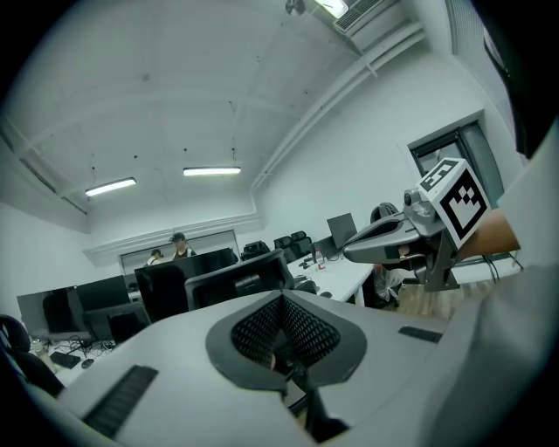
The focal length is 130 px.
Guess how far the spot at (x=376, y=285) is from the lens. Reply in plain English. It's about 89cm away.
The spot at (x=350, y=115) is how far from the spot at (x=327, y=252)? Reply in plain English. The distance is about 212cm.
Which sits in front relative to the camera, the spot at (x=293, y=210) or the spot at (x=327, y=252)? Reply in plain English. It looks like the spot at (x=327, y=252) is nearer.
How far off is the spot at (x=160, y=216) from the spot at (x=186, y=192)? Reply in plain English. Roughly 96cm in a straight line.
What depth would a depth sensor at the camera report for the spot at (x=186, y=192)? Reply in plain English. Estimated at 321cm.
